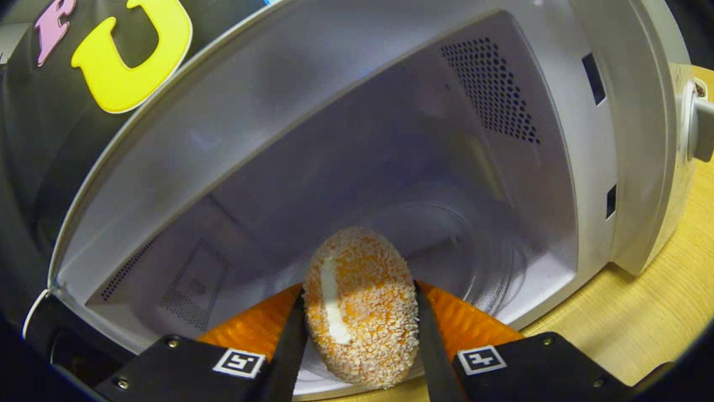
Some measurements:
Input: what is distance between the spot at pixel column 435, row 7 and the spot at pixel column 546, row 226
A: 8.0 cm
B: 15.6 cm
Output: B: 15.6 cm
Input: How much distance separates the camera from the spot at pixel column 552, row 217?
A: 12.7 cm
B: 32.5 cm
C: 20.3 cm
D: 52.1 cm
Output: A: 12.7 cm
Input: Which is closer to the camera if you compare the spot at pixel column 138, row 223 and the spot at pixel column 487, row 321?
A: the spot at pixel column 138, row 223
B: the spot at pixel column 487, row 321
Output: A: the spot at pixel column 138, row 223
